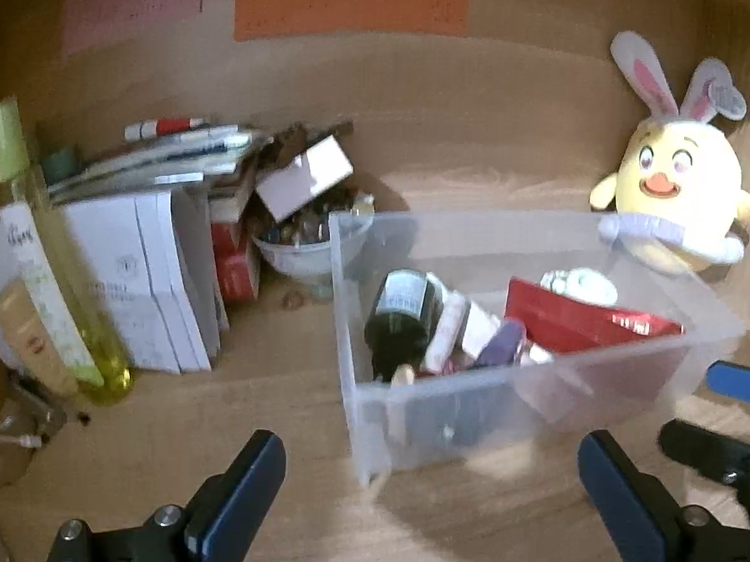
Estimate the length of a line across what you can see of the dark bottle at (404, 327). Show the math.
Physical size ≈ 4.0 cm
Edges: (370, 314), (430, 338)
Apparent size = √((430 − 370)² + (338 − 314)²) = 65 px
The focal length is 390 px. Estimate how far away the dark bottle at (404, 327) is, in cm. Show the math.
Distance = focal length × physical size / apparent size = 390 × 4.0 / 65 = 24.0 cm
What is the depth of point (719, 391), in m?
0.174
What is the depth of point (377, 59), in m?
0.286
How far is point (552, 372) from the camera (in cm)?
17.1
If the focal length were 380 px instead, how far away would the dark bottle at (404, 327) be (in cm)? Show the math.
Distance = focal length × physical size / apparent size = 380 × 4.0 / 65 = 23.4 cm
